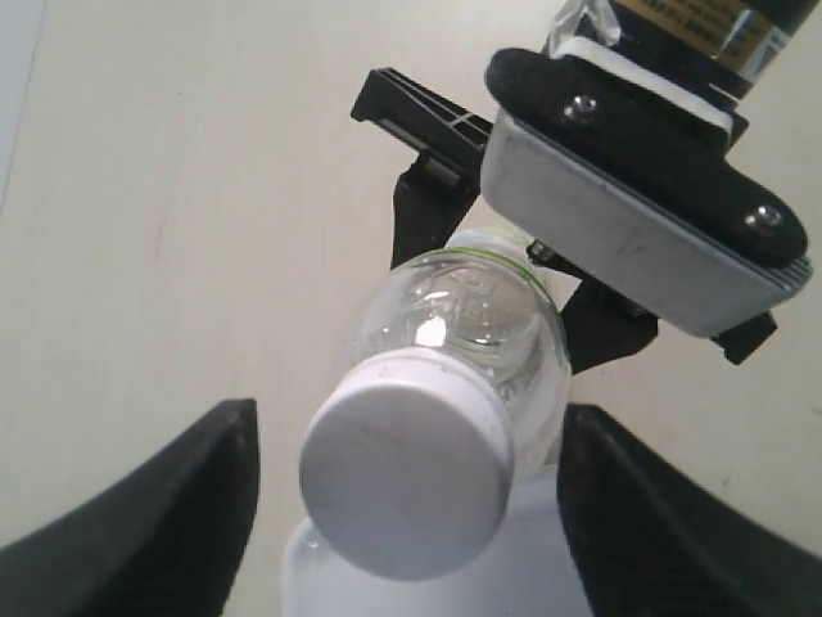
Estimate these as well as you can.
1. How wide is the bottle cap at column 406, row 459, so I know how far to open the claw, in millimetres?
Somewhere near 38 mm.
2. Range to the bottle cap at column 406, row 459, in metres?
0.112 m or so.
